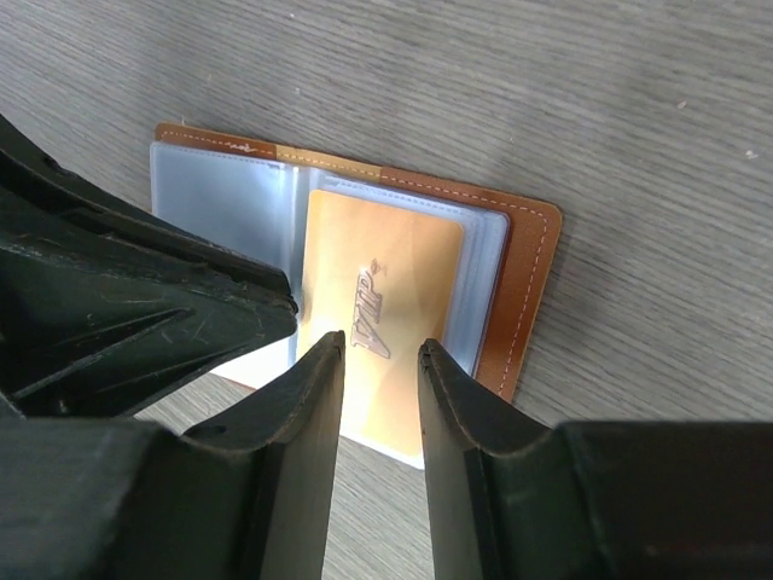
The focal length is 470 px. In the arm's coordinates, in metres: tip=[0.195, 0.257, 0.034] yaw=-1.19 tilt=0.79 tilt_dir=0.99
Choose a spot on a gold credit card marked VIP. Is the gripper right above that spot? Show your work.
Gold credit card marked VIP: pixel (379, 262)
Going straight down, the gripper lands at: (391, 339)
Offset right in the image ≈ -0.004 m
Offset up in the image ≈ 0.025 m
Image right, in the arm's axes = (cos(yaw), sin(yaw)) = (cos(-1.19), sin(-1.19)) = (0.372, -0.928)
Image up, in the arm's axes = (-sin(yaw), cos(yaw)) = (0.928, 0.372)
Move = offset right × image right + offset up × image up = -0.004 × (0.372, -0.928) + 0.025 × (0.928, 0.372) = (0.022, 0.013) m
New position = tip + move = (0.195, 0.257) + (0.022, 0.013) = (0.217, 0.270) m
Distance to move = √(0.022² + 0.013²) = 0.026 m
Lined up (within 0.02 m)? 0.026 ≥ 0.02, so no
